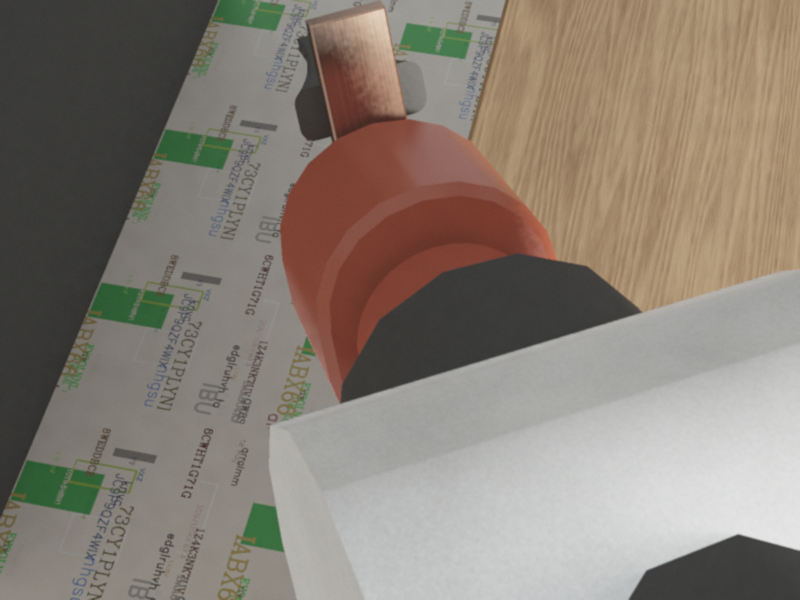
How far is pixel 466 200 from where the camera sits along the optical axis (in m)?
0.405

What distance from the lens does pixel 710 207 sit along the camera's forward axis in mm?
723

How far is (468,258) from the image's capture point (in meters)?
0.399

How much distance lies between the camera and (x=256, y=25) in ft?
5.783

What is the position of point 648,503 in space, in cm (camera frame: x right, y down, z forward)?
(3.9, 3.2, 27.9)

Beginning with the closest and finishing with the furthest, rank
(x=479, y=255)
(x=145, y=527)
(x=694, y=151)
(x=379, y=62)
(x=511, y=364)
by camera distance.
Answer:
(x=511, y=364) < (x=479, y=255) < (x=379, y=62) < (x=694, y=151) < (x=145, y=527)

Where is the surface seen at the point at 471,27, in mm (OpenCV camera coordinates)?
(71, -269, 1759)

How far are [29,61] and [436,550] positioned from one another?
1.085m

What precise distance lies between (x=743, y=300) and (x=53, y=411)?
3.981 feet

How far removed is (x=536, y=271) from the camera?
0.360 m

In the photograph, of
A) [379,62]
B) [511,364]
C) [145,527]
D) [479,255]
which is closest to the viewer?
[511,364]

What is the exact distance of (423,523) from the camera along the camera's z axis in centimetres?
27.7

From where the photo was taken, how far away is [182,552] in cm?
138.9

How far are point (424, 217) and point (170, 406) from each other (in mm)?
1094

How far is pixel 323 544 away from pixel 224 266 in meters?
1.284

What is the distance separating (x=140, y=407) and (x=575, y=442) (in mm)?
1216

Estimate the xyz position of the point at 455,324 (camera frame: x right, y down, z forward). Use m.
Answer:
(0.011, 0.005, 0.348)

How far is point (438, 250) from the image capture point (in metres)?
0.403

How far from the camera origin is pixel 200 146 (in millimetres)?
1660

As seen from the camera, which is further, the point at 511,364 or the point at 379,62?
the point at 379,62

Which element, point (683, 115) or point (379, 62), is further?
point (683, 115)

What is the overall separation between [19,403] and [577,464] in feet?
3.831

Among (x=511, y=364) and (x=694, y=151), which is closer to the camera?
(x=511, y=364)
